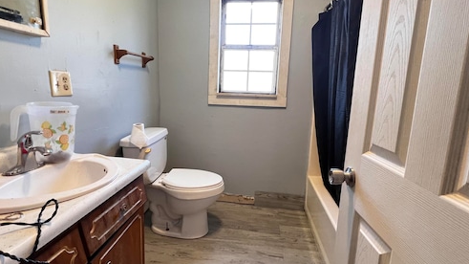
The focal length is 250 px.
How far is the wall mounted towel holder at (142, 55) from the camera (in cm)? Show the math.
Edges: (112, 48), (153, 59)
Physical span ≈ 28.1 cm
Span in pixels = sqrt((153 - 112)^2 + (59 - 48)^2) = 42 px
Distance from the camera = focal length * physical span / span in pixels = 250 * 28.1 / 42 = 167.3 cm
